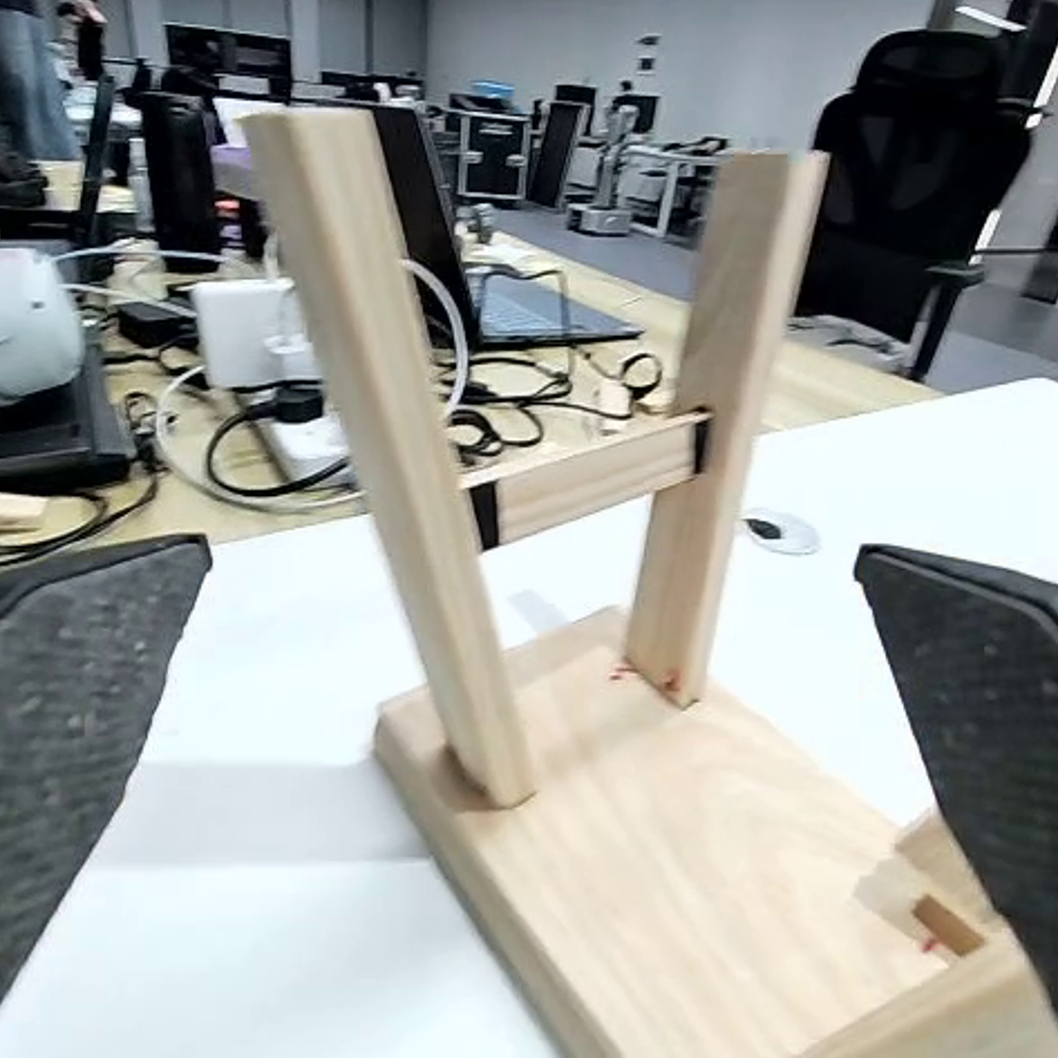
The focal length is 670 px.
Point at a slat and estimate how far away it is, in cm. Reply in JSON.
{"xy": [325, 191], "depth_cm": 14.7}
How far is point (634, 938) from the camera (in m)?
0.210
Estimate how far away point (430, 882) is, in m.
0.241
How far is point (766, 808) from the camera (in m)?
0.253
